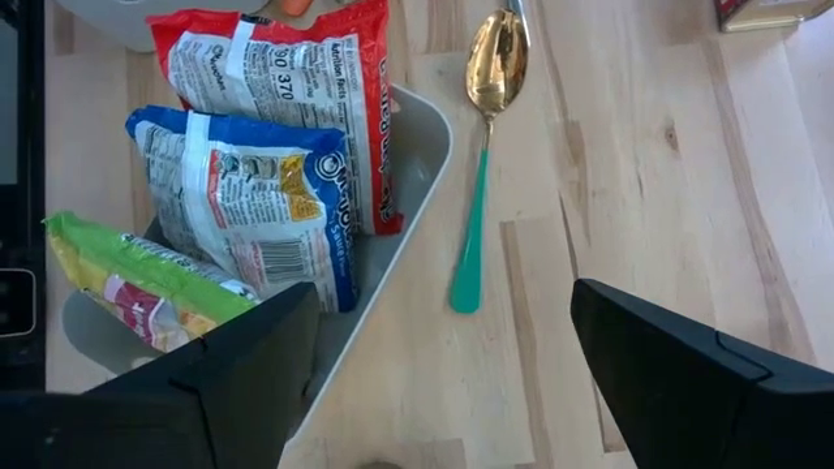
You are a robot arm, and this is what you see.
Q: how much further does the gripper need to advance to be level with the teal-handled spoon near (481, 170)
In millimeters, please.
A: 193 millimetres
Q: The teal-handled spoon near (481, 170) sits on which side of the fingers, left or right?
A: right
